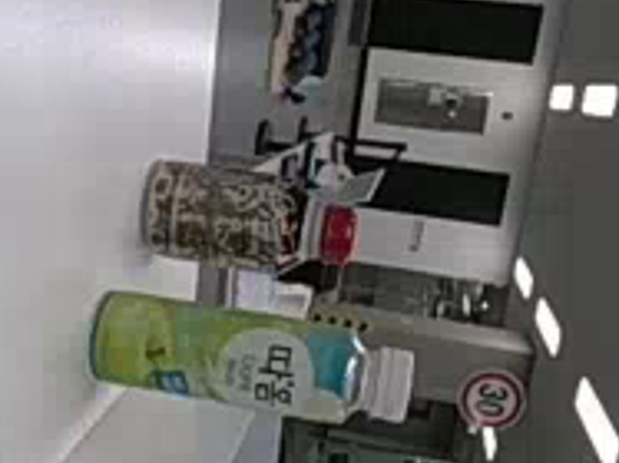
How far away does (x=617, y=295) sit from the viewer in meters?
5.826

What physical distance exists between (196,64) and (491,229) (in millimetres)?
9685

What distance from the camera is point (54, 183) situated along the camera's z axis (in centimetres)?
33.7

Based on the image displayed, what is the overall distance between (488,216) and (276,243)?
31.821 feet

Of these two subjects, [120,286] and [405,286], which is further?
[405,286]

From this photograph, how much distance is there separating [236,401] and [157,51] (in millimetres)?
222

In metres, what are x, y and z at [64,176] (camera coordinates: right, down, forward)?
(-0.119, -0.026, 0.344)

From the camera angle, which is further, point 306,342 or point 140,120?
point 140,120

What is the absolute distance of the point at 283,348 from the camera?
0.372 meters

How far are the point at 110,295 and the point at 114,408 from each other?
87 mm

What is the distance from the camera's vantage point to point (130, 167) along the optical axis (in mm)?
431

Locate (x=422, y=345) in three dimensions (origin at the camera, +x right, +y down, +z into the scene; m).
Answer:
(1.384, 1.438, 8.937)

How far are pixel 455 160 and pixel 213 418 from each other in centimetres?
949.3

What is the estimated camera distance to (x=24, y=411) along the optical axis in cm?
33.3

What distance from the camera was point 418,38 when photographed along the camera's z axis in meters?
9.374

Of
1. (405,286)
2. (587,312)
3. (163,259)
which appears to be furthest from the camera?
(405,286)

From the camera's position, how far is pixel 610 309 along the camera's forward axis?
5.933m

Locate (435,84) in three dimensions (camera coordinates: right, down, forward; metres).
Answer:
(1.588, -1.867, 9.474)

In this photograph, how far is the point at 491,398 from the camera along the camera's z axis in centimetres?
530.1

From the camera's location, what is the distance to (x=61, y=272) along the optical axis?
35.3 cm

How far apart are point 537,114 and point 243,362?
959.4 centimetres

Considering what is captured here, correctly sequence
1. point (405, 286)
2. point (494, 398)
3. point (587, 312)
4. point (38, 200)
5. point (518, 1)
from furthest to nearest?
point (405, 286) → point (518, 1) → point (587, 312) → point (494, 398) → point (38, 200)

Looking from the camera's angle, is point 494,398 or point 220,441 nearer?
point 220,441
